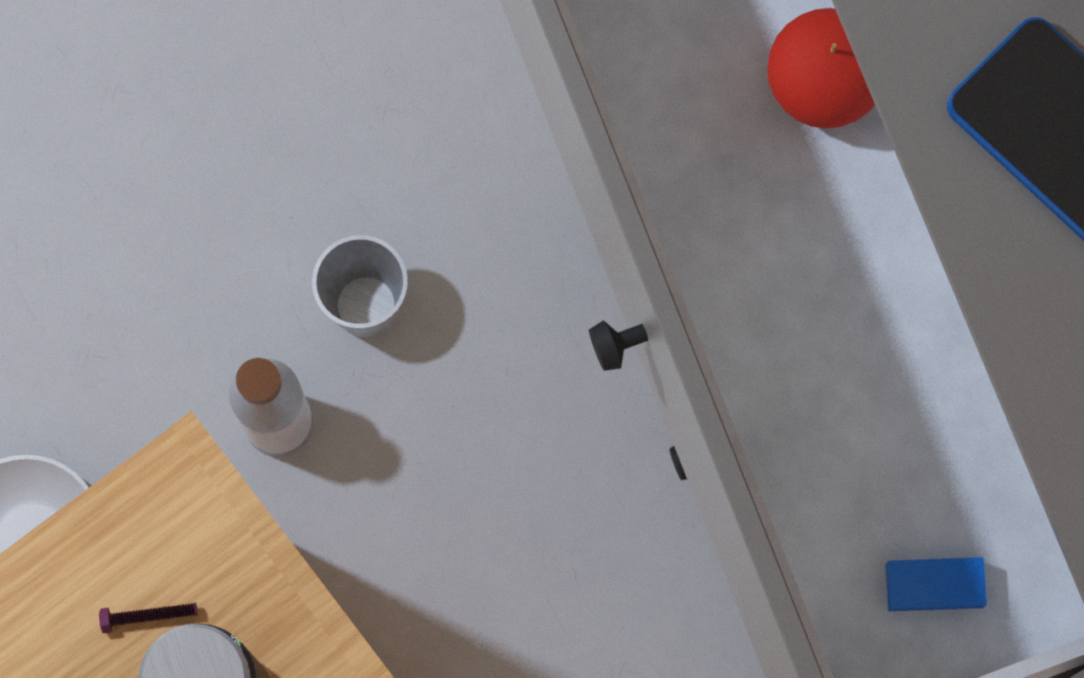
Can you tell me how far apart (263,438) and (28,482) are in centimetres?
18.8

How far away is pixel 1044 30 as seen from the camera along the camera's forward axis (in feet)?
4.940

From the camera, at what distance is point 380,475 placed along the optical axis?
2.123 meters

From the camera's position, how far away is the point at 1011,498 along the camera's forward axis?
1.620m

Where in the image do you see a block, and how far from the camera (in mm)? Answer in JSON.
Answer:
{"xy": [936, 584], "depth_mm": 1597}

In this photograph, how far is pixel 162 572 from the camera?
5.443 ft

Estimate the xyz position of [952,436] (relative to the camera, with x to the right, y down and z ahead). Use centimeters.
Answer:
(22.9, 5.4, 162.8)

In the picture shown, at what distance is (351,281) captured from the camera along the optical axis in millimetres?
2150

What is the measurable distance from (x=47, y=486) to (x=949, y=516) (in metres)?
0.765

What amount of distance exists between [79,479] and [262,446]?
0.134 metres

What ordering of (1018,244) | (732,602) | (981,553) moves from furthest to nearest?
(732,602), (981,553), (1018,244)

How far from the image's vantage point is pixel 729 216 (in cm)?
165.6

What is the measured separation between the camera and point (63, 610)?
1655 mm

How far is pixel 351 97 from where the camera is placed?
86.04 inches

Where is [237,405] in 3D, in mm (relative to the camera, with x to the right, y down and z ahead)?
(-209, 46, 2011)

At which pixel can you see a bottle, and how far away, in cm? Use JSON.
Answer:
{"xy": [271, 407], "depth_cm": 199.9}

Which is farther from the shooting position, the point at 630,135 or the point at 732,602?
the point at 732,602

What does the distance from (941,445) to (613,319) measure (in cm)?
55.3

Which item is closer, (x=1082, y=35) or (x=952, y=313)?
(x=1082, y=35)
